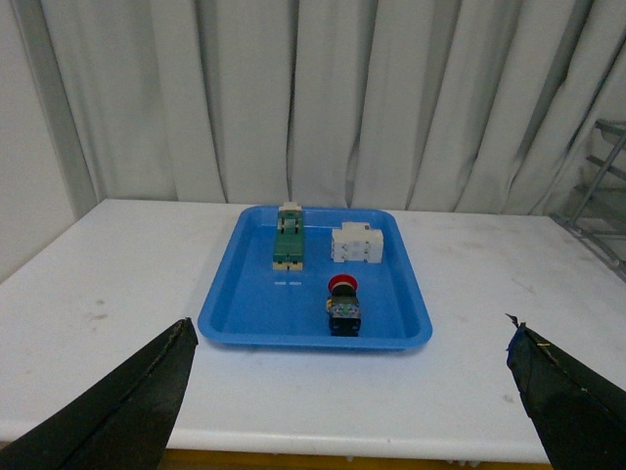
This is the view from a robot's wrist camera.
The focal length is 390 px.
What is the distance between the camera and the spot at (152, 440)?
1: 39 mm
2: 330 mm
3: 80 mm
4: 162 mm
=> 3: 80 mm
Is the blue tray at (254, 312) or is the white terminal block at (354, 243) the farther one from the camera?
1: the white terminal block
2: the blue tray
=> 1: the white terminal block
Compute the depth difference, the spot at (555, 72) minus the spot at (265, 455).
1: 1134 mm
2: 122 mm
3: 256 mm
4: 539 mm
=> 3: 256 mm
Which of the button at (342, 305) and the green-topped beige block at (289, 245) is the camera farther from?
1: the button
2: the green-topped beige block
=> 2: the green-topped beige block
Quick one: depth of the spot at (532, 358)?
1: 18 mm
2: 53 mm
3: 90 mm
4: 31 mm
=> 3: 90 mm
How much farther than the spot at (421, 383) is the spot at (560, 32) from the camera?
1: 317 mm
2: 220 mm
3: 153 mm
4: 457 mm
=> 3: 153 mm
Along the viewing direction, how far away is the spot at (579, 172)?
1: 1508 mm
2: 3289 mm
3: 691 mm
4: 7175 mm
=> 3: 691 mm
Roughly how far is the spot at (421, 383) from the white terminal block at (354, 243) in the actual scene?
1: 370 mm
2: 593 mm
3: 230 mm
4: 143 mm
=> 3: 230 mm
